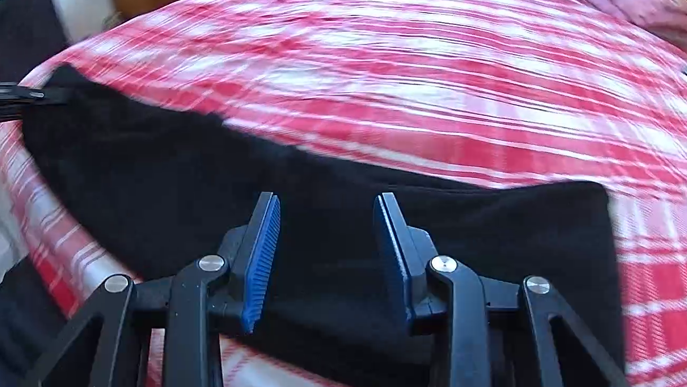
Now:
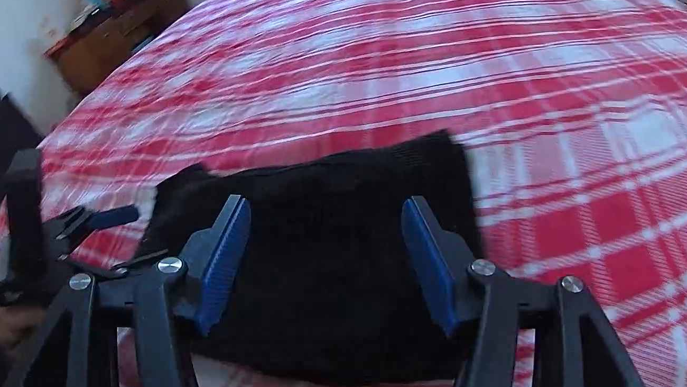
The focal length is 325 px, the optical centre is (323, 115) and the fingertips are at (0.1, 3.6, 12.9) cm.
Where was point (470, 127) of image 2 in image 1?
[595, 173]
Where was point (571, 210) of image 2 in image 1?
[675, 265]
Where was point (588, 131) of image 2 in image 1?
[683, 206]
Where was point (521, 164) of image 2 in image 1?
[639, 217]
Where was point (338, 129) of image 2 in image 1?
[467, 135]
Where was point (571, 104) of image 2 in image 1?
[669, 180]
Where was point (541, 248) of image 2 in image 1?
[658, 291]
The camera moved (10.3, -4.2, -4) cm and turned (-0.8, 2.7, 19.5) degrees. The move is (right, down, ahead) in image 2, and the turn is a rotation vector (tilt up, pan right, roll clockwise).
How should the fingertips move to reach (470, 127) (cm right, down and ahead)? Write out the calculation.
In image 1: (595, 173)
Lens distortion: too large to triangulate
Depth by eye ~ 25.3 cm
Right of the camera ~ 12.3 cm
Down from the camera ~ 1.0 cm
From the fingertips = (right, down, depth) - fingertips = (12.3, 1.0, 25.3) - (0.1, 3.6, 12.9) = (12.2, -2.6, 12.4) cm
Is that point where the fingertips would close? no
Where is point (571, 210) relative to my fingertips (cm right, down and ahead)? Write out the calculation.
In image 1: (675, 265)
Lens distortion: too large to triangulate
Depth by eye ~ 14.9 cm
Right of the camera ~ 15.1 cm
Down from the camera ~ 5.8 cm
From the fingertips = (right, down, depth) - fingertips = (15.1, 5.8, 14.9) - (0.1, 3.6, 12.9) = (15.0, 2.2, 2.0) cm
Is that point where the fingertips would close? no
